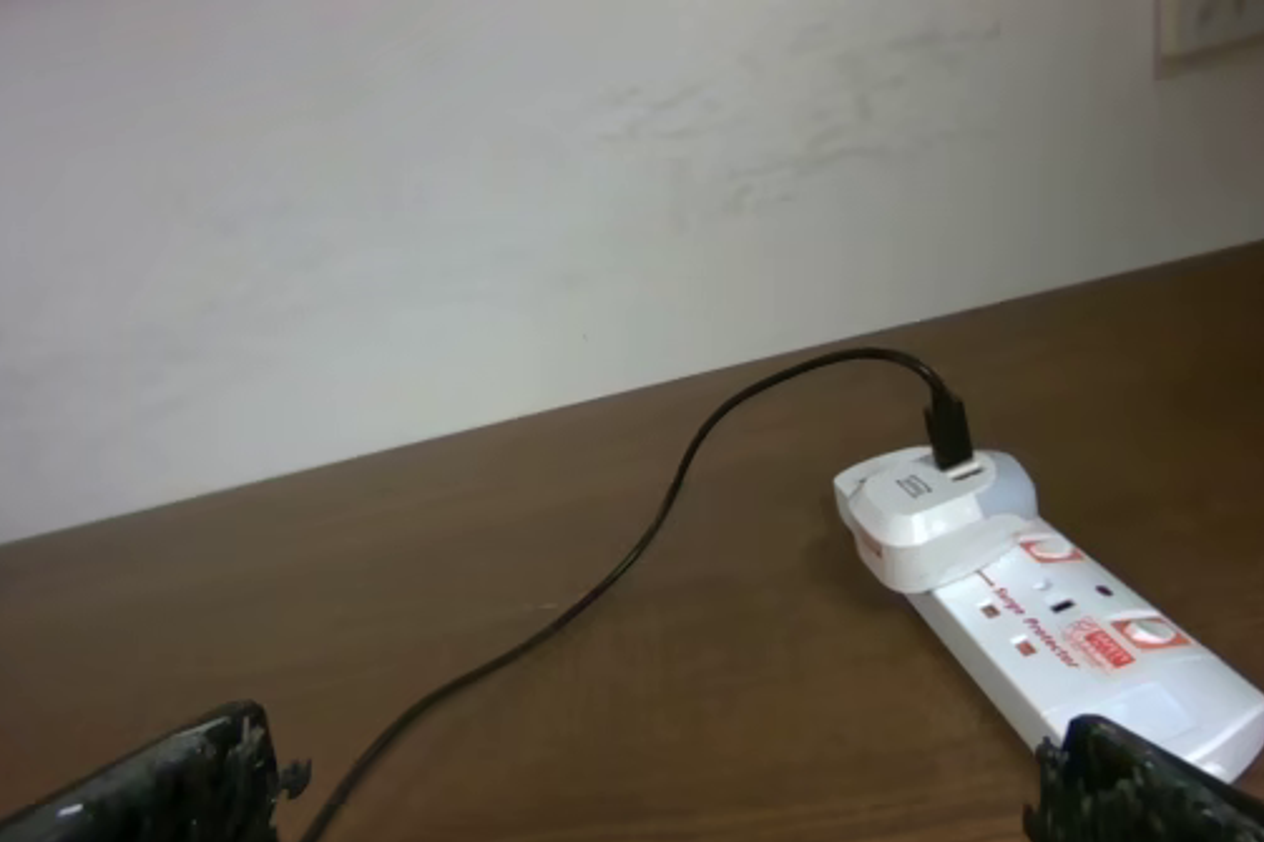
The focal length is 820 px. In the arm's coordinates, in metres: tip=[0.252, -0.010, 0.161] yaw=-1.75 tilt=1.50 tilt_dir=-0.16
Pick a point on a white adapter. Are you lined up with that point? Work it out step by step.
White adapter: pixel (1066, 649)
Spot straight below the gripper: below the picture
Gap right in the picture ≈ 0.098 m
Gap up in the picture ≈ 0.148 m
Picture right, in the arm's axes = (cos(yaw), sin(yaw)) = (cos(-1.75), sin(-1.75)) = (-0.178, -0.984)
Picture up, in the arm's axes = (-sin(yaw), cos(yaw)) = (0.984, -0.178)
Move = gap right × picture right + gap up × picture up = 0.098 × (-0.178, -0.984) + 0.148 × (0.984, -0.178) = (0.128, -0.123) m
Goal = tip + move = (0.252, -0.010) + (0.128, -0.123) = (0.380, -0.133) m
Length of the move = √(0.128² + (-0.123)²) = 0.178 m
Lined up (within 0.02 m)? 0.178 ≥ 0.02, so no
